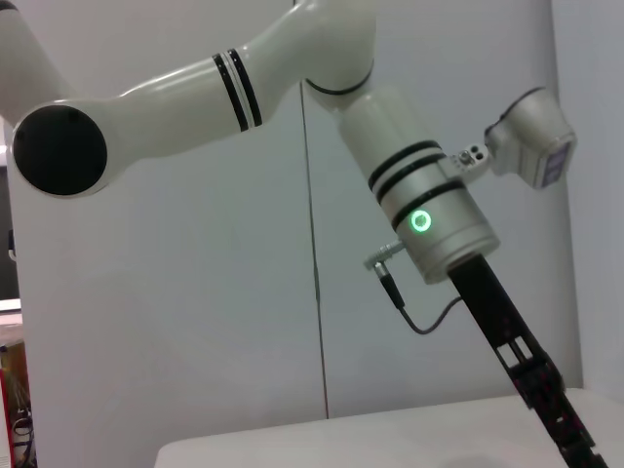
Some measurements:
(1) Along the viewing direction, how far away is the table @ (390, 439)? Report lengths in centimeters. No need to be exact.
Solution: 73 cm
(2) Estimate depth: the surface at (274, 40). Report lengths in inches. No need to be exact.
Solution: 17 in
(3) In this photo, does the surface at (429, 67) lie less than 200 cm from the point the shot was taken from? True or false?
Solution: true
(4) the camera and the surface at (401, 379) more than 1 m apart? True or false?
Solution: false
